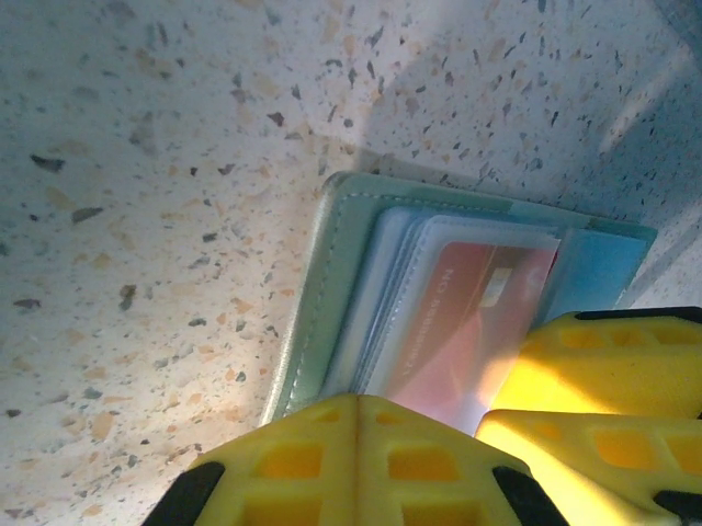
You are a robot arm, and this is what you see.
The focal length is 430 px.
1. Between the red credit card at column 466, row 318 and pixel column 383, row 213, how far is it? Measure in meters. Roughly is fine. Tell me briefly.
About 0.04 m, straight-line.
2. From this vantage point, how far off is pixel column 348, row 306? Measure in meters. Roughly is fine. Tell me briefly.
Roughly 0.08 m.
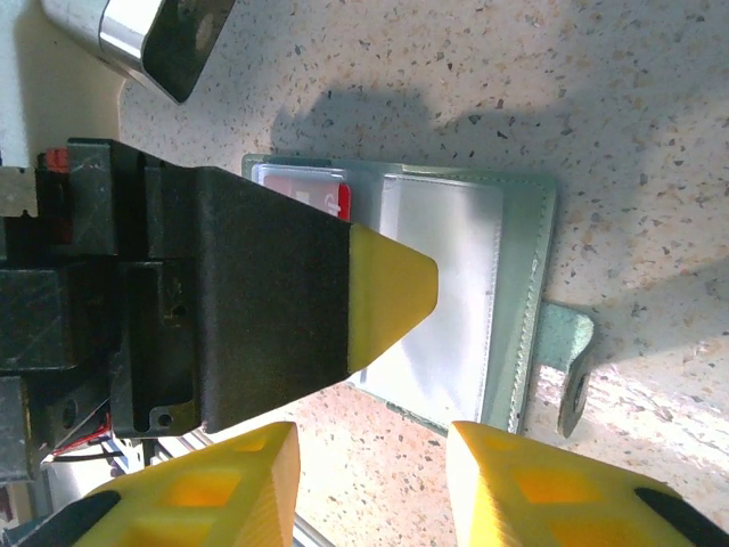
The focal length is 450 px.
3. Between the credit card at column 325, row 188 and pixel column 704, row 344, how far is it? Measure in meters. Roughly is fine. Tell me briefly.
About 0.14 m, straight-line.
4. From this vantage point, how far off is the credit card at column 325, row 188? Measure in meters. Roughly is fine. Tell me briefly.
Roughly 0.19 m.
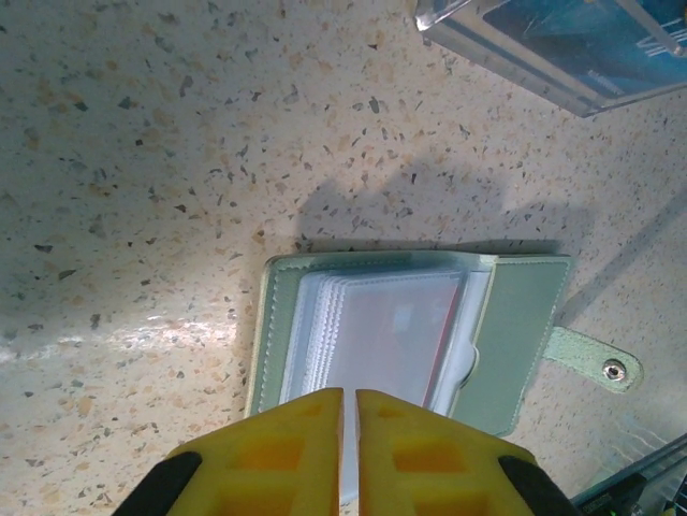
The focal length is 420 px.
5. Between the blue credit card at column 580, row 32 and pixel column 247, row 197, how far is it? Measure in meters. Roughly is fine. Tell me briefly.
About 0.12 m, straight-line.
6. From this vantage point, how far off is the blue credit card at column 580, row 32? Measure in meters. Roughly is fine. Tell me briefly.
Roughly 0.14 m.
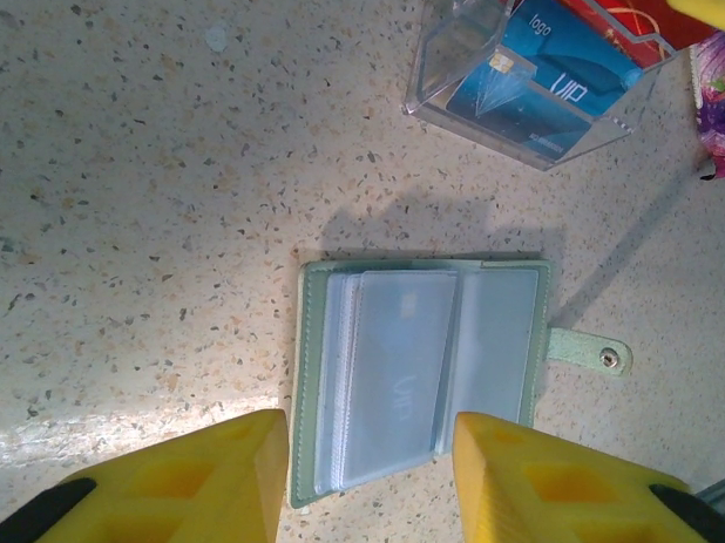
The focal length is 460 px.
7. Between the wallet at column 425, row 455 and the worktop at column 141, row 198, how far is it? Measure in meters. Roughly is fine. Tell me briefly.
About 0.17 m, straight-line.
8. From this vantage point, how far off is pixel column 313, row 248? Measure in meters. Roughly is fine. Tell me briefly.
Roughly 0.18 m.
